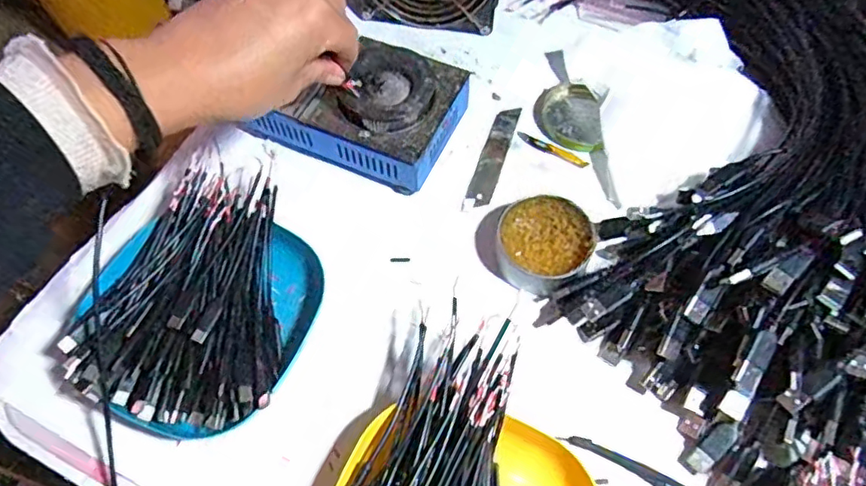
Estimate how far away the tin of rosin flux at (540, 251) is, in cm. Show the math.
Edge pixels: (495, 242), (598, 241)
Real size across the line of sight ≈ 7.0 cm
Apparent size = sqrt((598 - 495)^2 + (242 - 241)^2) = 103 px
Focal length ≈ 590 px
Distance = focal length * real size / apparent size = 590 * 7.0 / 103 = 40.1 cm
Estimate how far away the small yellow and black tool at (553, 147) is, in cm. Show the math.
Edge pixels: (518, 135), (588, 165)
Real size across the line of sight ≈ 5.9 cm
Apparent size = sqrt((588 - 518)^2 + (165 - 135)^2) = 76 px
Distance = focal length * real size / apparent size = 590 * 5.9 / 76 = 45.8 cm
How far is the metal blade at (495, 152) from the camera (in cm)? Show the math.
Edge pixels: (511, 109), (473, 207)
Real size across the line of sight ≈ 8.1 cm
Apparent size = sqrt((511 - 473)^2 + (207 - 109)^2) = 105 px
Distance = focal length * real size / apparent size = 590 * 8.1 / 105 = 45.5 cm
